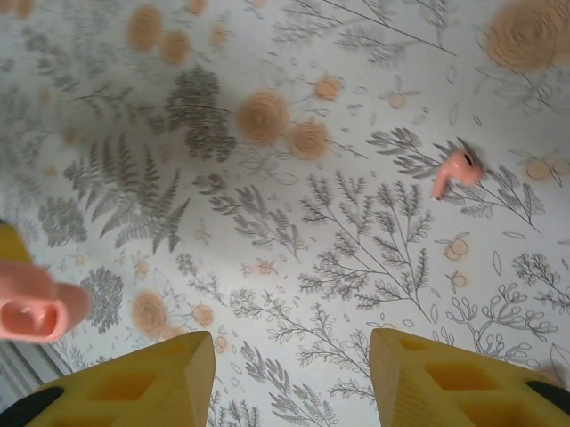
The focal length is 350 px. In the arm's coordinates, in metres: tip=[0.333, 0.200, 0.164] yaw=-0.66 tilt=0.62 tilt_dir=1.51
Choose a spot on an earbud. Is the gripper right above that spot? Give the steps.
Earbud: at (460, 166)
Going straight down, the gripper lands at: (372, 277)
Error right in the picture ≈ 0.053 m
Error up in the picture ≈ 0.067 m
Picture right, in the arm's axes = (cos(yaw), sin(yaw)) = (cos(-0.66), sin(-0.66)) = (0.790, -0.613)
Picture up, in the arm's axes = (-sin(yaw), cos(yaw)) = (0.613, 0.790)
Move = error right * picture right + error up * picture up = 0.053 * (0.790, -0.613) + 0.067 * (0.613, 0.790) = (0.083, 0.020) m
Goal = tip + move = (0.333, 0.200) + (0.083, 0.020) = (0.416, 0.220) m
Length of the move = sqrt(0.083^2 + 0.020^2) = 0.085 m
Lined up (within 0.02 m)? 0.085 >= 0.02, so no
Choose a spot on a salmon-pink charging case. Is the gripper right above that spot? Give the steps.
Salmon-pink charging case: at (52, 313)
Going straight down, the gripper lands at: (372, 277)
Error right in the picture ≈ -0.119 m
Error up in the picture ≈ -0.002 m
Picture right, in the arm's axes = (cos(yaw), sin(yaw)) = (cos(-0.66), sin(-0.66)) = (0.790, -0.613)
Picture up, in the arm's axes = (-sin(yaw), cos(yaw)) = (0.613, 0.790)
Move = error right * picture right + error up * picture up = -0.119 * (0.790, -0.613) + (-0.002) * (0.613, 0.790) = (-0.095, 0.071) m
Goal = tip + move = (0.333, 0.200) + (-0.095, 0.071) = (0.238, 0.271) m
Length of the move = sqrt((-0.095)^2 + 0.071^2) = 0.119 m
Lined up (within 0.02 m)? 0.119 >= 0.02, so no
